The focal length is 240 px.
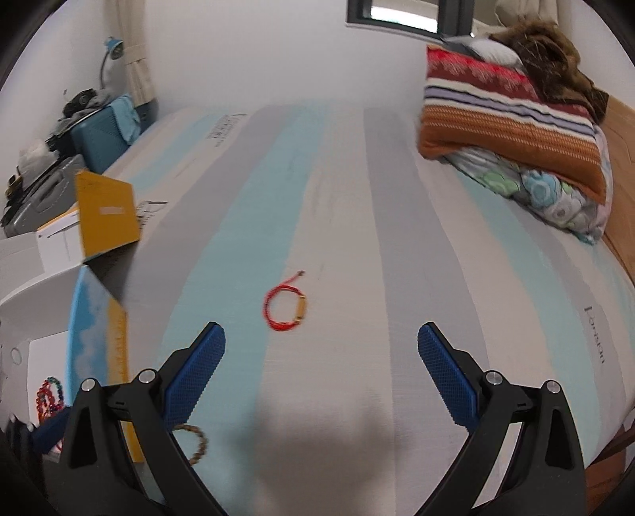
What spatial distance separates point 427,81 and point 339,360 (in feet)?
2.794

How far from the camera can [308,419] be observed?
223 mm

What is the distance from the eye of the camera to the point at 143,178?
578 millimetres

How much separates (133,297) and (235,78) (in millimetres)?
1041

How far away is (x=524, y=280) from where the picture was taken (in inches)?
14.47

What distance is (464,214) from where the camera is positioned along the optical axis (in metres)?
0.511

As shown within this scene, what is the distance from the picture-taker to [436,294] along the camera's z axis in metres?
0.344

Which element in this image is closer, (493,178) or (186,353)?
(186,353)

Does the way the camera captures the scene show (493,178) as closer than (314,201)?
No

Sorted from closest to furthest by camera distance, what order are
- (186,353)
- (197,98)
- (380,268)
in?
(186,353), (380,268), (197,98)

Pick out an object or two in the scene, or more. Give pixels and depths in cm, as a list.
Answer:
- pillow (516, 131): 45.8 cm

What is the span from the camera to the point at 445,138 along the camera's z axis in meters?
0.621

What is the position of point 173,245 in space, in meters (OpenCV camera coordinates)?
(-0.281, -0.026, 0.392)

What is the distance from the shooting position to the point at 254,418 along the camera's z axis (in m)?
0.219

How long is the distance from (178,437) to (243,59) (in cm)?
125.2

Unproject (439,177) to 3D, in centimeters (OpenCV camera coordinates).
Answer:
(33.3, -23.6, 62.7)

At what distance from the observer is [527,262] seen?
402 mm

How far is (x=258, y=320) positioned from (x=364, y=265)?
7.15 inches
